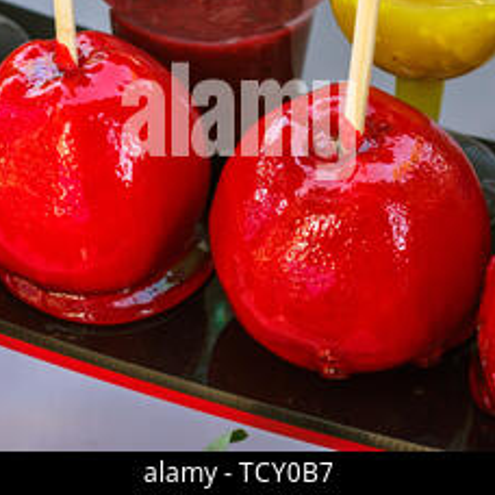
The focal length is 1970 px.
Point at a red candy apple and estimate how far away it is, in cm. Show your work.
Location: (350, 239)
Endpoints: (226, 170), (474, 307)
Size in the image = √((474 - 226)² + (307 - 170)²) = 283 px
Real size ≈ 7.7 cm
Depth = focal length · real size / size in the image = 1970 · 7.7 / 283 = 53.6 cm
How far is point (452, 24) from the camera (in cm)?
59.4
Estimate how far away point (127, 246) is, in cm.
55.8
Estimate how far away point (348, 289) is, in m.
0.530
